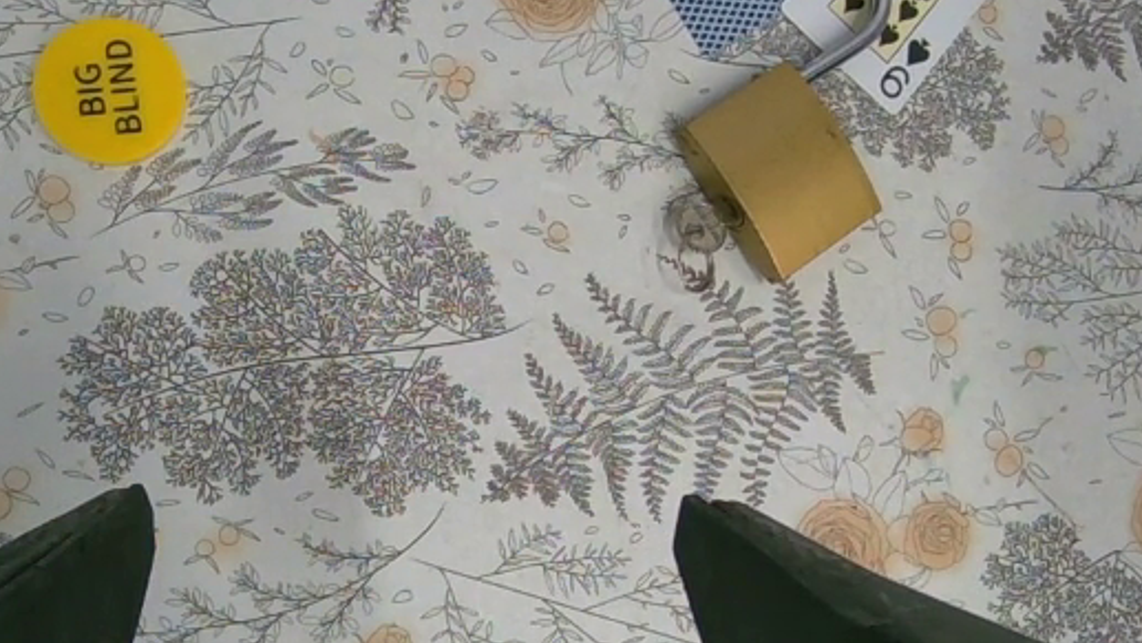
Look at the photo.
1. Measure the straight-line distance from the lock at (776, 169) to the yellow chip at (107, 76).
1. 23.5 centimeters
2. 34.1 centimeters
1.
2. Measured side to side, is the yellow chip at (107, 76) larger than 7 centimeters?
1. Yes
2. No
2.
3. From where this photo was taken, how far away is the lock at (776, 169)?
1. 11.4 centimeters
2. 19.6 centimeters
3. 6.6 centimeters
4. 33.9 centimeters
4.
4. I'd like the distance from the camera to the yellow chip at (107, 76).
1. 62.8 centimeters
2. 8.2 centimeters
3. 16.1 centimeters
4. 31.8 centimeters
4.
